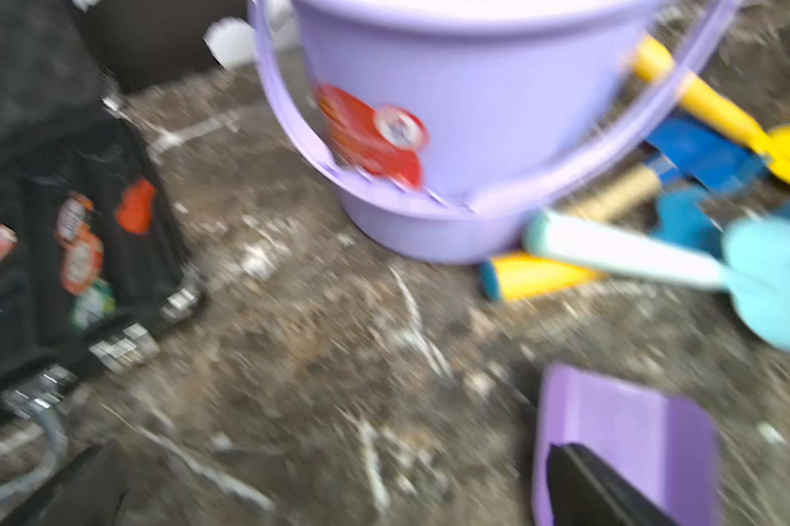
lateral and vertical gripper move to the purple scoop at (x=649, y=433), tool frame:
5.6in right, 3.3in down.
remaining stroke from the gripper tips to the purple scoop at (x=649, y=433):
2.8in.
